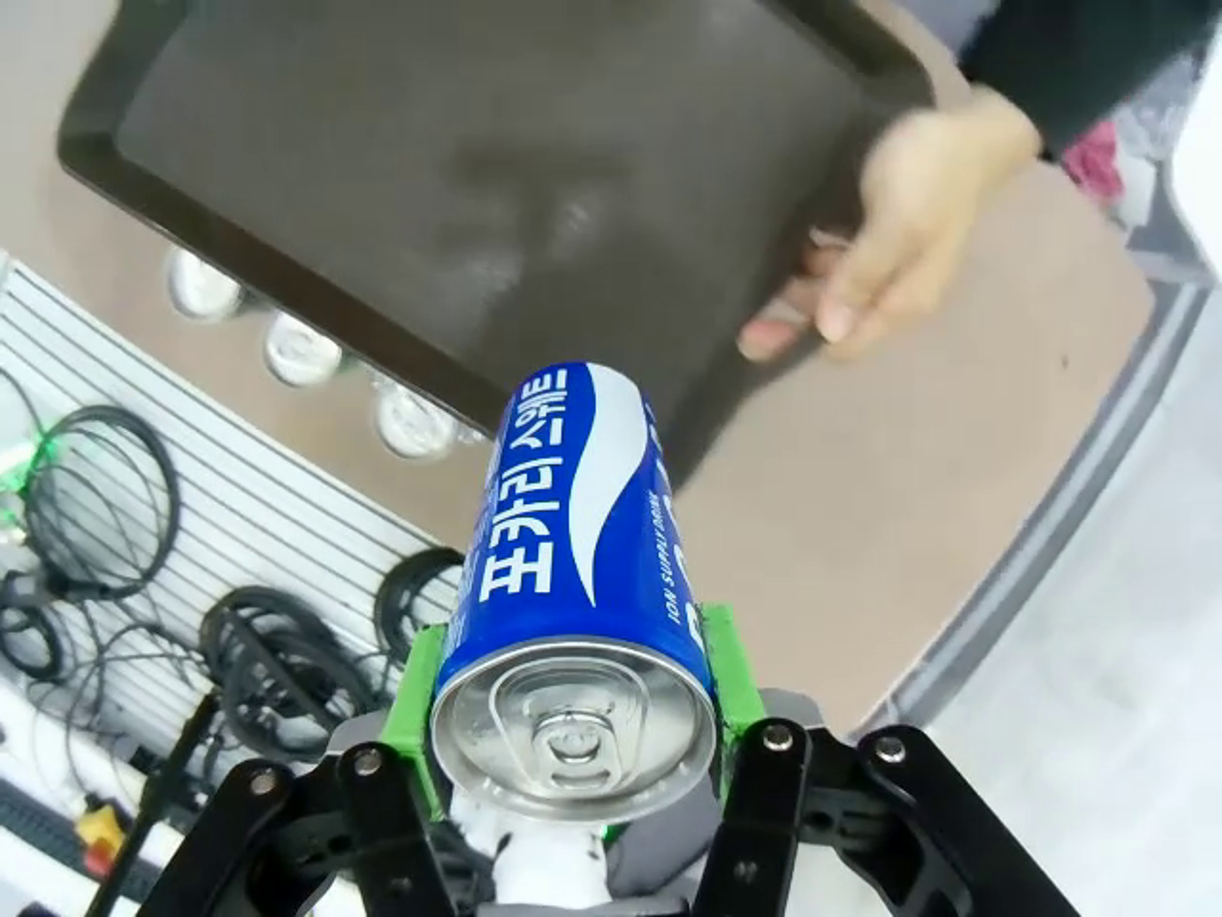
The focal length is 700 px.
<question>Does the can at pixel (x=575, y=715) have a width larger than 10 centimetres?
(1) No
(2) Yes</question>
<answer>(1) No</answer>
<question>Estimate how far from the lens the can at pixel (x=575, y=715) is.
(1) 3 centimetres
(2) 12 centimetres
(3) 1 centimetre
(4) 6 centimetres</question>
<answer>(2) 12 centimetres</answer>
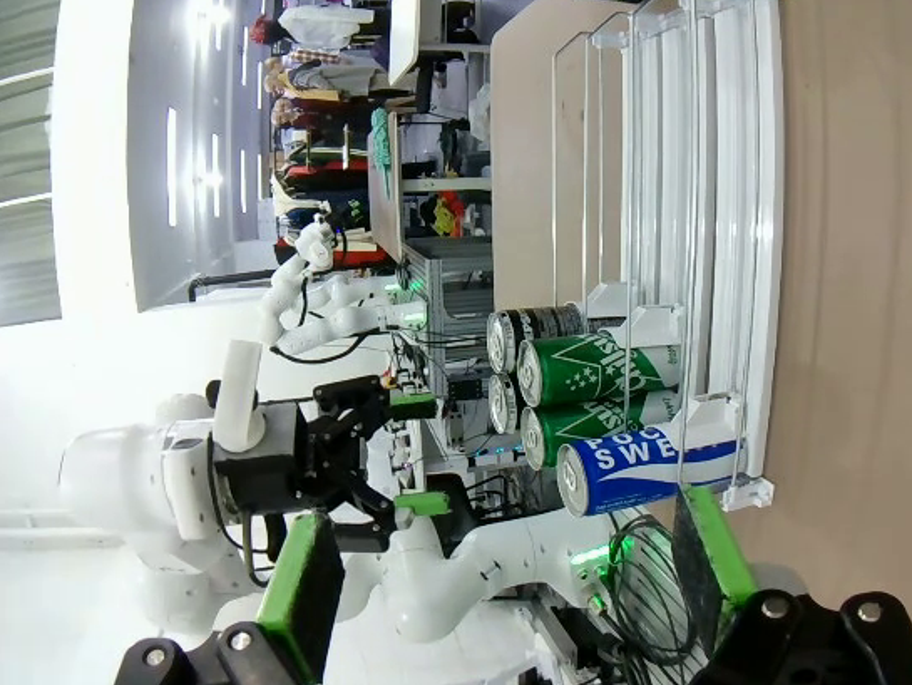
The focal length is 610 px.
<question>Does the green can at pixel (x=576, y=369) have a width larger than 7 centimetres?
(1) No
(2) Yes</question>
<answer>(1) No</answer>
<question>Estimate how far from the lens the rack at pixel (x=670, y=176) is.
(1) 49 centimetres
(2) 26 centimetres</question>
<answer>(1) 49 centimetres</answer>
